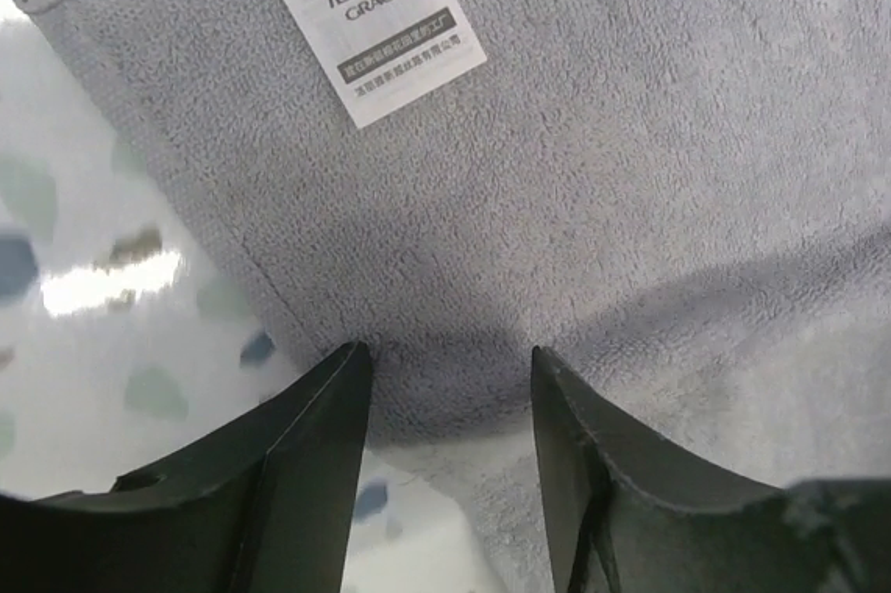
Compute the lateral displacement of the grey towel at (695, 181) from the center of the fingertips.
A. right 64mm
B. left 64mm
A
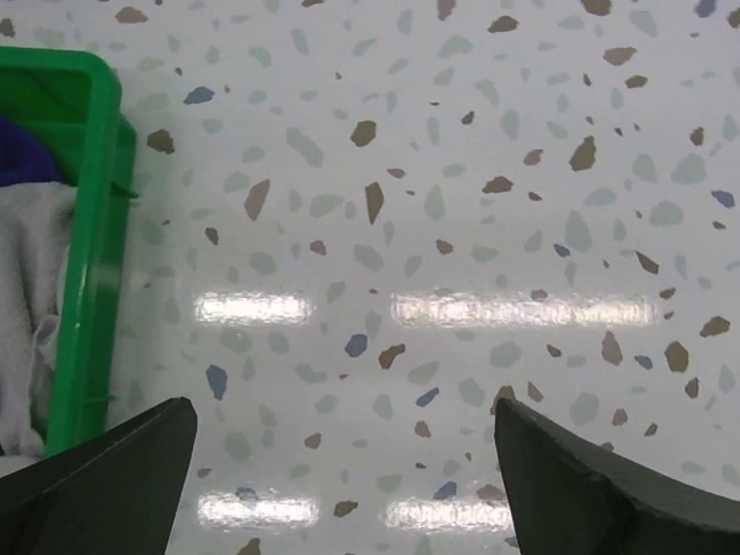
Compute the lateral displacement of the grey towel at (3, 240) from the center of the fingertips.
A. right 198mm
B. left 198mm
B
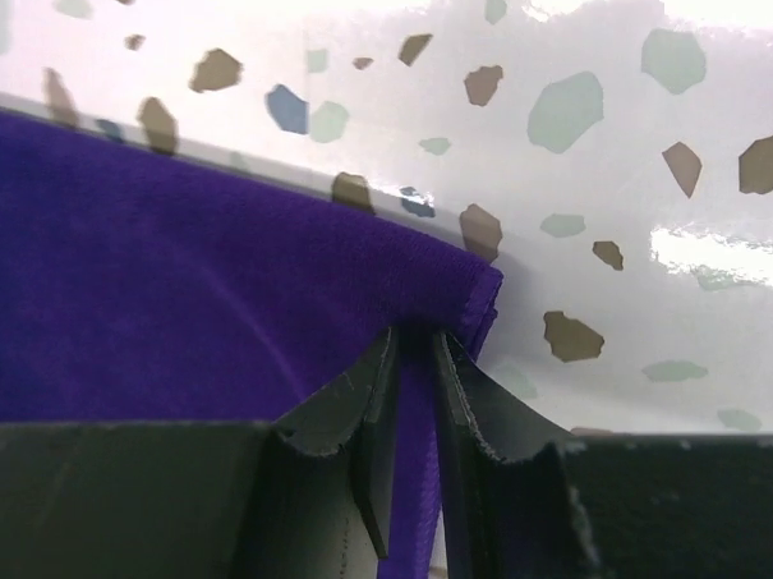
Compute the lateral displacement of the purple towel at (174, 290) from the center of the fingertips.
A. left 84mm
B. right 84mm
A
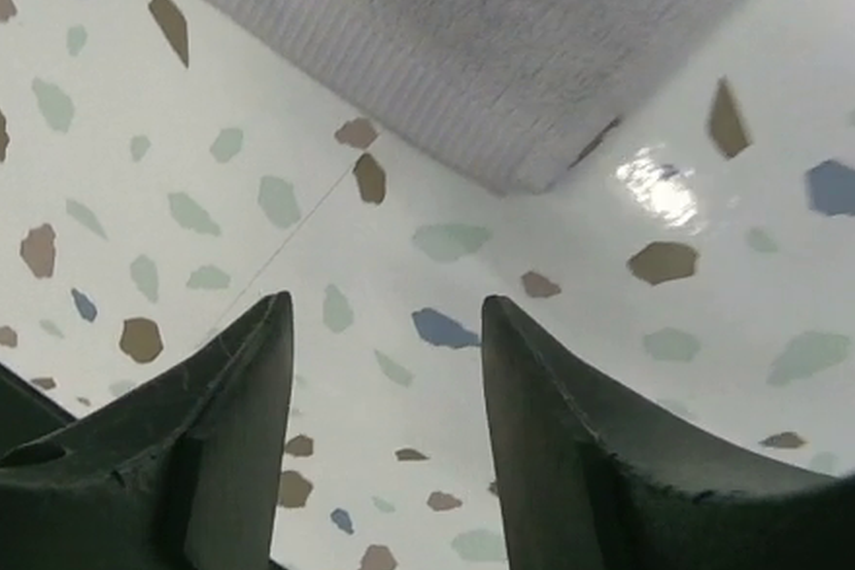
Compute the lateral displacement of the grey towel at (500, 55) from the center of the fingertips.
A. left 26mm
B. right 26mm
B
